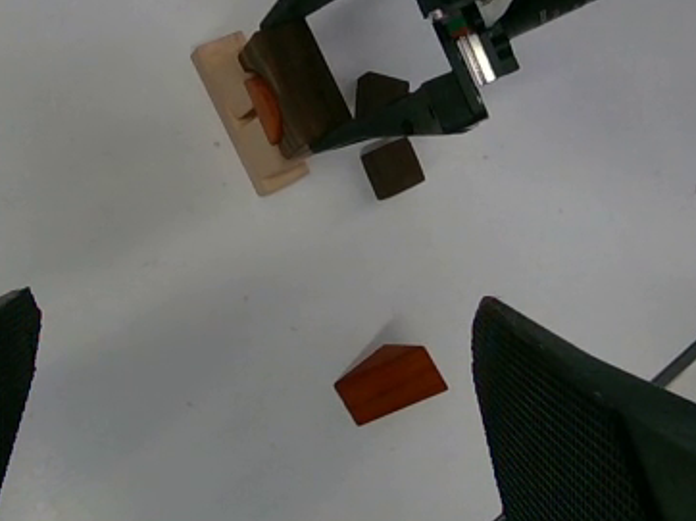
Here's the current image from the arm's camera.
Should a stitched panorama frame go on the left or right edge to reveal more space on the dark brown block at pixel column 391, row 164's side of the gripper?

right

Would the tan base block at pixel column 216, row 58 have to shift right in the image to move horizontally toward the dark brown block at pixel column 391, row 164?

yes

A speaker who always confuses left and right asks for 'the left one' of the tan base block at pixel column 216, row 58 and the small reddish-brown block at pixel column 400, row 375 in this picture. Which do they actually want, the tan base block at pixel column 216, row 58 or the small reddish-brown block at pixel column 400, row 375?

the small reddish-brown block

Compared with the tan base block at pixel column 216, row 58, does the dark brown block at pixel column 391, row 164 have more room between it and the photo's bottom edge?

no

